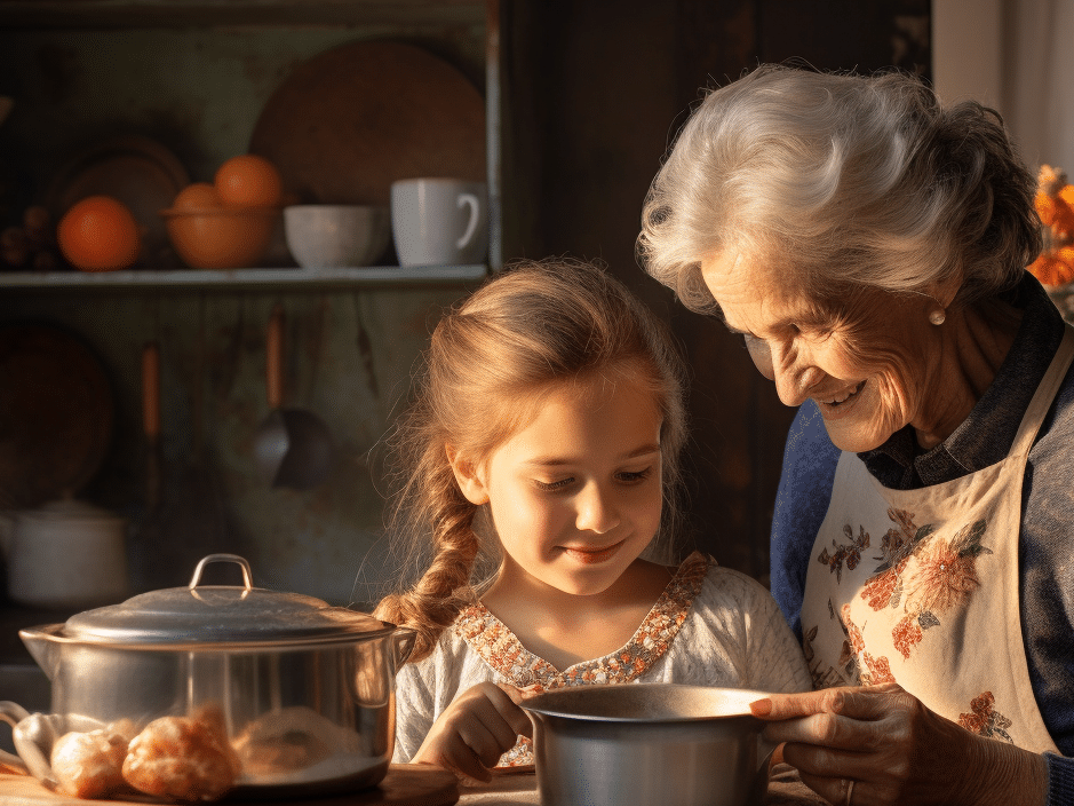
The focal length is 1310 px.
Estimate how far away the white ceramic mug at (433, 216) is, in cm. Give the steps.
Opposite edges: (392, 222), (487, 222)
Actual size ≈ 16.2 cm
Apparent size = 487 − 392 = 95 px
Depth = focal length × actual size / apparent size = 1310 × 16.2 / 95 = 223.4 cm
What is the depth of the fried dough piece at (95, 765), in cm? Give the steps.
Opposite edges: (51, 753), (126, 753)
Actual size ≈ 4.8 cm
Apparent size = 126 − 51 = 75 px
Depth = focal length × actual size / apparent size = 1310 × 4.8 / 75 = 83.8 cm
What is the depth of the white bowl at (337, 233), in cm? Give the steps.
Opposite edges: (285, 235), (390, 235)
Actual size ≈ 18.2 cm
Apparent size = 390 − 285 = 105 px
Depth = focal length × actual size / apparent size = 1310 × 18.2 / 105 = 227.1 cm
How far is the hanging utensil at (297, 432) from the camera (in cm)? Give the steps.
Opposite edges: (279, 304), (279, 487)
Actual size ≈ 36.5 cm
Apparent size = 487 − 304 = 183 px
Depth = focal length × actual size / apparent size = 1310 × 36.5 / 183 = 261.3 cm
